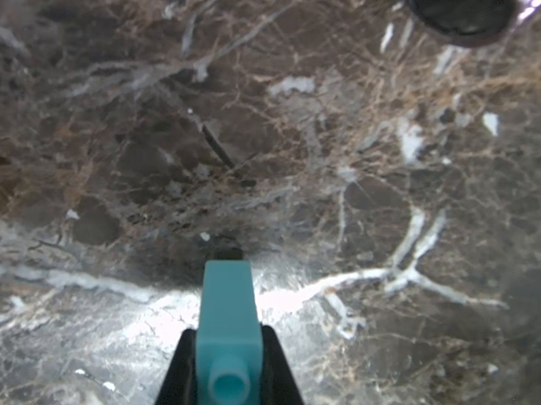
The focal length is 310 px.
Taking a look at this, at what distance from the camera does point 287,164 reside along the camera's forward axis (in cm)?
11.0

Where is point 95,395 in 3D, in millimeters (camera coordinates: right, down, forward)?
(-68, 69, 116)

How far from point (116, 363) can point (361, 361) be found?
0.097m

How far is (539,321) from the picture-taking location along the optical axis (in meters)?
0.152

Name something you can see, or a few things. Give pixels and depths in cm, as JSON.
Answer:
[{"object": "light blue brick", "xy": [225, 294], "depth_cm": 9.3}]

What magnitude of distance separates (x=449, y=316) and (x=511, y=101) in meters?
0.080

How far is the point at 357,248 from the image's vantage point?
0.410ft

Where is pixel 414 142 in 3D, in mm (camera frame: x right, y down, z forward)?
(50, -21, 119)

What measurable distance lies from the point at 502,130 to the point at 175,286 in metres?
0.131

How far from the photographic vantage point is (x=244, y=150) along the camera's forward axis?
10.5cm

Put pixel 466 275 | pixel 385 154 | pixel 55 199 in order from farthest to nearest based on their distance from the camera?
pixel 466 275 → pixel 385 154 → pixel 55 199

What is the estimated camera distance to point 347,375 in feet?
0.455

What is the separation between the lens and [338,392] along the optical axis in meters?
0.140

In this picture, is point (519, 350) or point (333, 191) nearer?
point (333, 191)

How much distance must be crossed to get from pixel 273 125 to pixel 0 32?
0.091m

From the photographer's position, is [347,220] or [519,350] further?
[519,350]

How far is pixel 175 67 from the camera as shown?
0.306 ft

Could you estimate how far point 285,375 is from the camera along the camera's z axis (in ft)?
0.256
